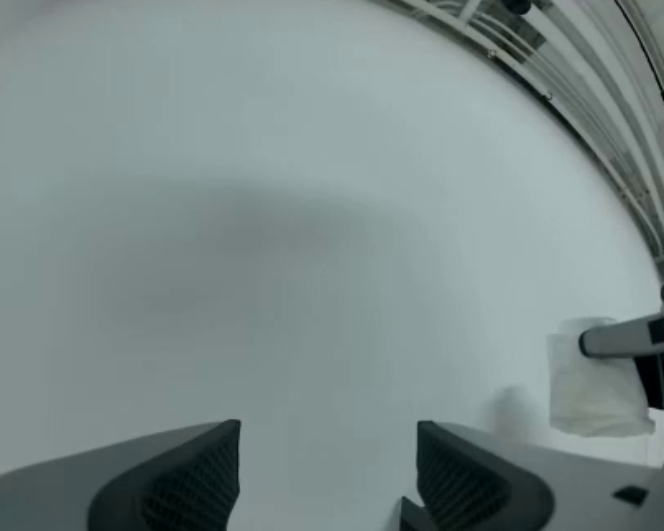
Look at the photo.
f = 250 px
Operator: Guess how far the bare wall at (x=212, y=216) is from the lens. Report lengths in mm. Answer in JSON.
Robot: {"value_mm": 186}
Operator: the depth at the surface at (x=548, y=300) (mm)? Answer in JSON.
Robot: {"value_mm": 297}
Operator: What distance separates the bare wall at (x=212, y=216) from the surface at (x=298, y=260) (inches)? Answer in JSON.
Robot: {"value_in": 3.0}
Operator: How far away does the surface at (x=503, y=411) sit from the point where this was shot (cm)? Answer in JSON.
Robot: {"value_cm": 19.7}
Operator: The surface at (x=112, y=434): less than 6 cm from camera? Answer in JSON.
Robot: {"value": false}
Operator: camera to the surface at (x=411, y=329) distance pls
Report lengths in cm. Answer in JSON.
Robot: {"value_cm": 19.9}
